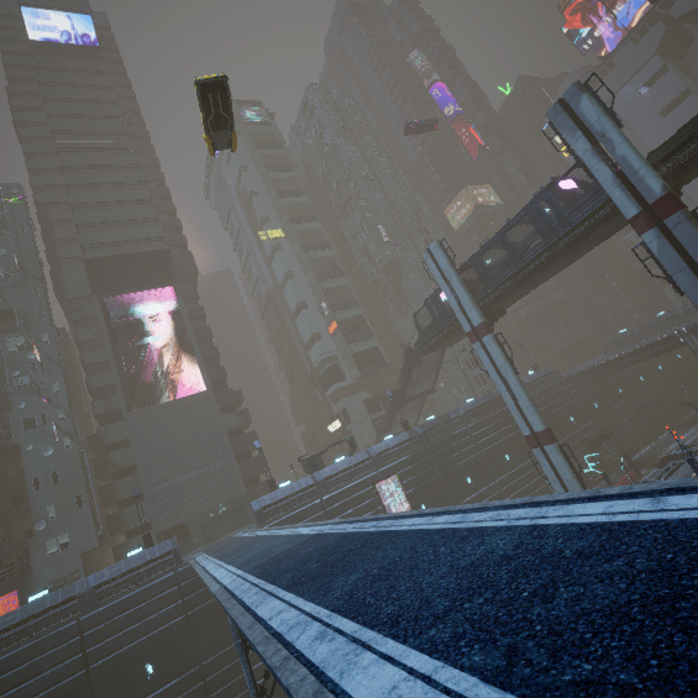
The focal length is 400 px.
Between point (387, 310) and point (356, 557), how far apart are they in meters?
72.4

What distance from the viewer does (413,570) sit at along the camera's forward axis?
6422 millimetres

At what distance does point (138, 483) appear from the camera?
138ft

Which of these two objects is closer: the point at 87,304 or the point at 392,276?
the point at 87,304

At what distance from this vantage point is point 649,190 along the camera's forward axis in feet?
66.5

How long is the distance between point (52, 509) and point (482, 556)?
148 ft

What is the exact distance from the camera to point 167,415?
42765 mm

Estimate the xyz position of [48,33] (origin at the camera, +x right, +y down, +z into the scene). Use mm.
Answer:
(-42149, -44267, 52123)

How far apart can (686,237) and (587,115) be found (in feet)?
27.4

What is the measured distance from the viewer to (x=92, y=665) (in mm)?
25378

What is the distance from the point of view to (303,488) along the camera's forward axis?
34.9m

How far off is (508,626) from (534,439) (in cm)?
2949

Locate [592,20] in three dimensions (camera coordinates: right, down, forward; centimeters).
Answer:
(4670, -6334, 7454)

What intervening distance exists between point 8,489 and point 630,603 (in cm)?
5344

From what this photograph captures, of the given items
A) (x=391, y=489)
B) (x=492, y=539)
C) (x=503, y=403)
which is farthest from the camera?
(x=503, y=403)

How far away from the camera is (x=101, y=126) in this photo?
166 feet

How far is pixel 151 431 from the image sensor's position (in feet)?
136

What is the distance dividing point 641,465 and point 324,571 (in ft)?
170

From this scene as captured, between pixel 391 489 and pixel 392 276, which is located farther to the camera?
pixel 392 276

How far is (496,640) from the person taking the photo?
3.69 m

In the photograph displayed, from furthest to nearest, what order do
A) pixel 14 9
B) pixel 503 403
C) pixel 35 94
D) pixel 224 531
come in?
pixel 14 9
pixel 35 94
pixel 503 403
pixel 224 531

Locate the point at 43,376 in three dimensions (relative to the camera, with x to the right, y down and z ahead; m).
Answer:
(-32.35, 2.79, 41.04)
